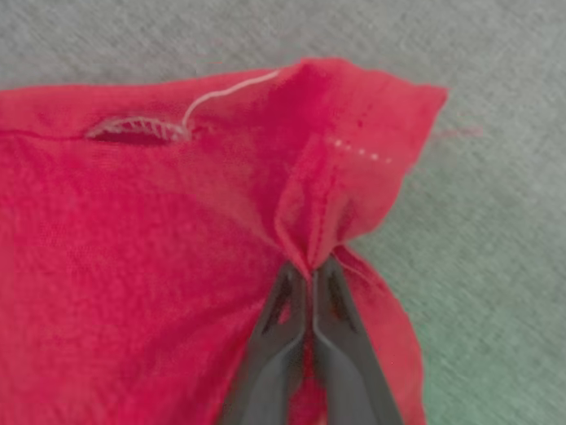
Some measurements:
- camera range to the surface at (549, 271): 11.2cm.
- Euclidean the surface at (463, 331)–the surface at (194, 59): 10.2cm.
- the surface at (549, 271) → the surface at (111, 89) length: 12.8cm.
- camera depth of the surface at (111, 89): 9.9cm.
- sensor-to-surface at (194, 59) distance: 10.2cm.
- measured distance the surface at (523, 119) to the surface at (462, 334): 6.3cm.
